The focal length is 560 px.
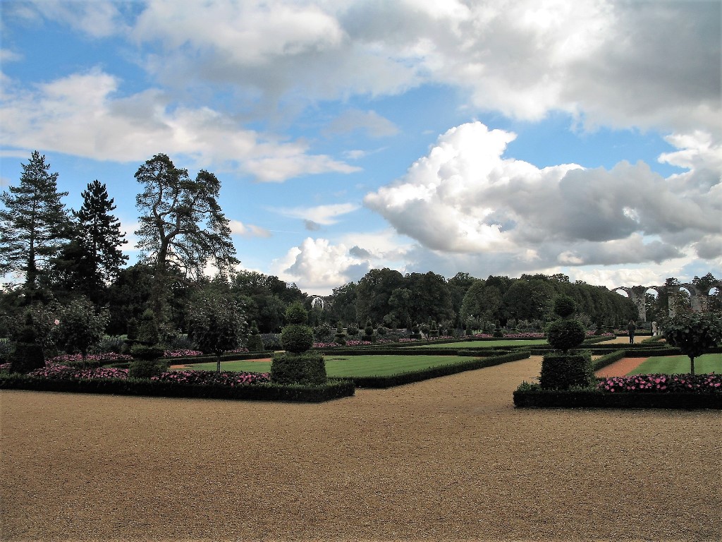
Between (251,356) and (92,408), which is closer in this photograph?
(92,408)

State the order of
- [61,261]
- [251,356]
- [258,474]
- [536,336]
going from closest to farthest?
[258,474], [251,356], [61,261], [536,336]

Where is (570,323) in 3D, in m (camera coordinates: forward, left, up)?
(12.07, -4.56, -1.14)

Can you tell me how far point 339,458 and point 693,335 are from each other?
8.53 metres

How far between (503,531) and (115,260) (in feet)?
133

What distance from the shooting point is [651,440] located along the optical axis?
307 inches

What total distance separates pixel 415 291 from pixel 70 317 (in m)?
57.1

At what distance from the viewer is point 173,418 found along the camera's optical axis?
10.6 metres

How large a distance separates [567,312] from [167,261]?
2879 centimetres

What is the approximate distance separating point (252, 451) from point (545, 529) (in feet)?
14.1

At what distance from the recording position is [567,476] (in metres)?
6.19

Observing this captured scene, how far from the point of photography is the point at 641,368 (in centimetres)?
1864

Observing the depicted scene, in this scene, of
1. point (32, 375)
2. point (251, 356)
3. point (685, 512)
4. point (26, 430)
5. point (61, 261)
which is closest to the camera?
point (685, 512)

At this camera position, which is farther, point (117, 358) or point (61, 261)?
point (61, 261)

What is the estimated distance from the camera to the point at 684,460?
22.0 ft

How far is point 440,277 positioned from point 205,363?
2073 inches

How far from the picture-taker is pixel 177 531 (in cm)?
496

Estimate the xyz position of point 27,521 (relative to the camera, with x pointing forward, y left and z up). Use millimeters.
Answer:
(5348, 3206, -2405)

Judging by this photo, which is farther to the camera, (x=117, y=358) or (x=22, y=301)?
(x=22, y=301)

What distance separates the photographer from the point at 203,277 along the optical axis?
37.2 meters

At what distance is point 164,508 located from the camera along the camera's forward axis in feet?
18.1

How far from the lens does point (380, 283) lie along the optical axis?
75875mm

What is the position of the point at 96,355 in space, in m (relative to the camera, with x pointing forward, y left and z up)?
(26.34, 12.52, -3.99)
